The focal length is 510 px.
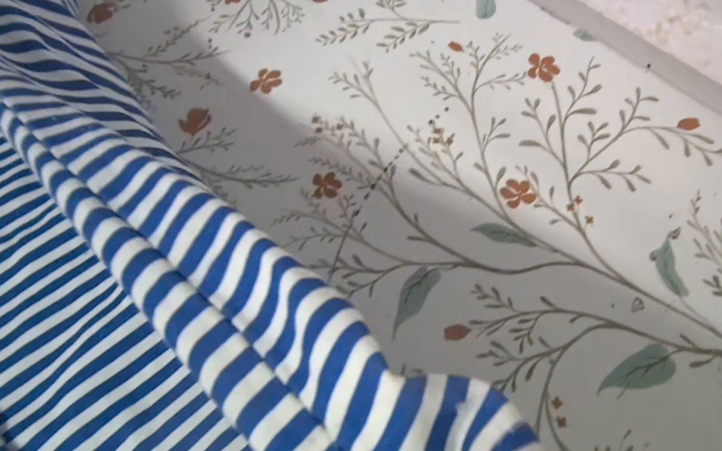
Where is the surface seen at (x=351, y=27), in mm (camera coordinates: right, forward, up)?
(-2, 306, 105)

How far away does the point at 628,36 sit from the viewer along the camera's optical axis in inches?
11.09

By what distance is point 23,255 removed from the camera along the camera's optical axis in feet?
0.834

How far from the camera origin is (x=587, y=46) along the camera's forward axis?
266mm

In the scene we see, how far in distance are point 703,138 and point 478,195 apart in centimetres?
11.6

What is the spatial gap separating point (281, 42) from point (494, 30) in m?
0.120

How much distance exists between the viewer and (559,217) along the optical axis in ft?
0.723

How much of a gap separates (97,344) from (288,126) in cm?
12.2

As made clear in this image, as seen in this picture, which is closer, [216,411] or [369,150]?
[216,411]

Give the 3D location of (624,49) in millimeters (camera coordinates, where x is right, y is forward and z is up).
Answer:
(149, 266, 94)

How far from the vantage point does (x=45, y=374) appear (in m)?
0.227

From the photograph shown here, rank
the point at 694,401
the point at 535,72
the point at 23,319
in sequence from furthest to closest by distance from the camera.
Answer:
1. the point at 535,72
2. the point at 23,319
3. the point at 694,401

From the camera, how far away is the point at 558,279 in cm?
20.6

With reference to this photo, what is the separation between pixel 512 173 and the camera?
23.7 centimetres

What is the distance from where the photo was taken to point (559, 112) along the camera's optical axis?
24.9 centimetres

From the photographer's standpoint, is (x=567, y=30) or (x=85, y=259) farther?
(x=567, y=30)

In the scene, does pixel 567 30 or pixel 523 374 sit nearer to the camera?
pixel 523 374

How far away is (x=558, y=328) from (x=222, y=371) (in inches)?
4.97

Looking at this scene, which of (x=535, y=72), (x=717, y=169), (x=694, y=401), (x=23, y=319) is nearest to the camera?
(x=694, y=401)

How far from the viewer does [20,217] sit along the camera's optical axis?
0.264 meters

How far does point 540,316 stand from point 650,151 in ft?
0.327

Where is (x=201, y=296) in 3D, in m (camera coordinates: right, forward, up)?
(-0.054, 0.204, -0.025)

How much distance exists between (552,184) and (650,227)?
0.160 feet
